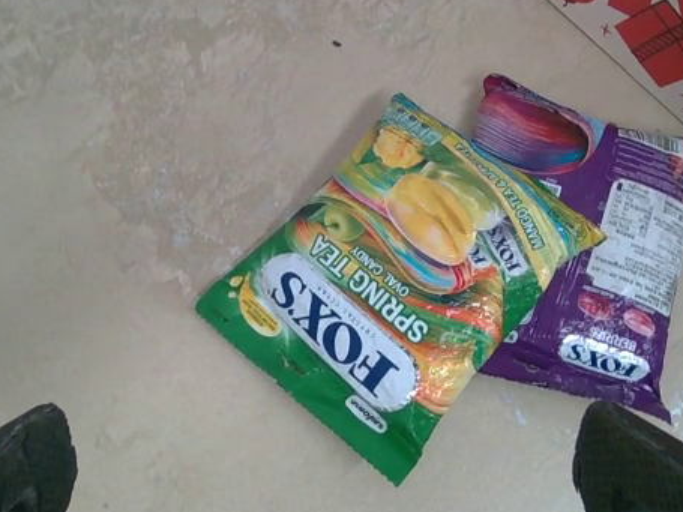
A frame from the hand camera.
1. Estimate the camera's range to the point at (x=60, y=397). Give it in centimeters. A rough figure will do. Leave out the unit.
30
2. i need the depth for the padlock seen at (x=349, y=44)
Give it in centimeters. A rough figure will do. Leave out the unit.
not in view
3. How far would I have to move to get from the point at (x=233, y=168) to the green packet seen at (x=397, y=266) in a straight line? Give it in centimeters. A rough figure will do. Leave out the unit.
12
